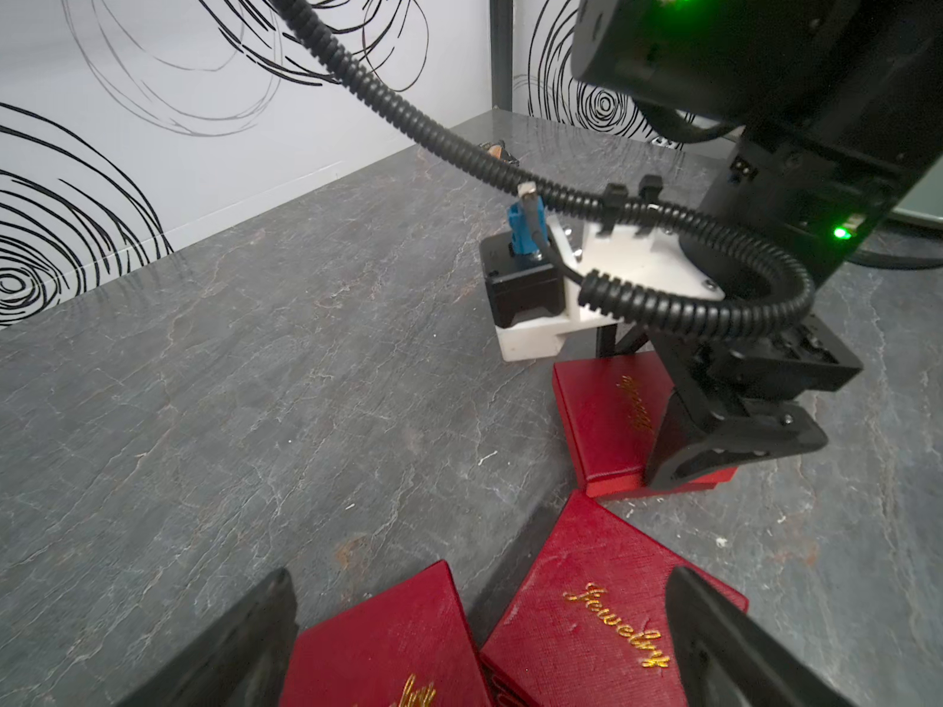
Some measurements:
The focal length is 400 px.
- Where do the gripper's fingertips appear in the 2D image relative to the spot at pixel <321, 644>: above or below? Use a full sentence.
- The gripper's fingertips appear above the spot at pixel <321, 644> in the 2D image.
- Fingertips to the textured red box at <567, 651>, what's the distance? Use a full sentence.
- The separation between the fingertips and the textured red box at <567, 651> measures 10 centimetres.
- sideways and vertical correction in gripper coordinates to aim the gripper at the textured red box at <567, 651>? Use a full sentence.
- To center the textured red box at <567, 651> on the tool axis, the gripper moves 4 centimetres to the right and 9 centimetres down.
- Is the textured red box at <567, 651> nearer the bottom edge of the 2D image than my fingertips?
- Yes.
